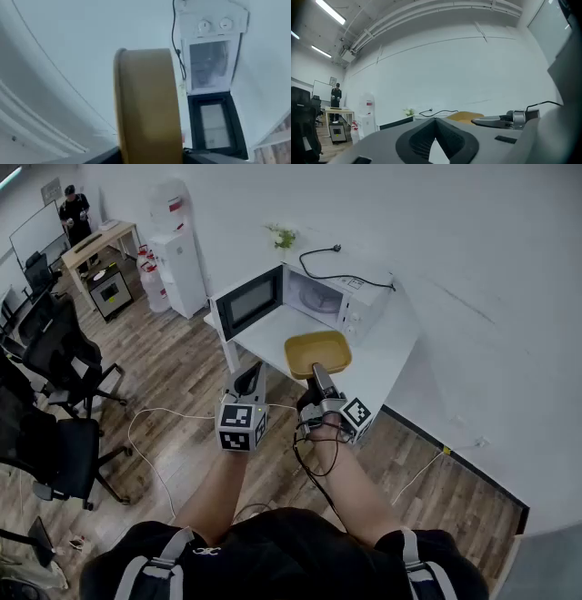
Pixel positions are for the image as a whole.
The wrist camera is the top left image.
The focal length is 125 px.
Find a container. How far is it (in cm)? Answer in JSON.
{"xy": [150, 128], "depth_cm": 9.8}
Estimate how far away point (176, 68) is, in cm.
106.3
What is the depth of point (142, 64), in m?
0.11
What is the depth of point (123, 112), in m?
0.10
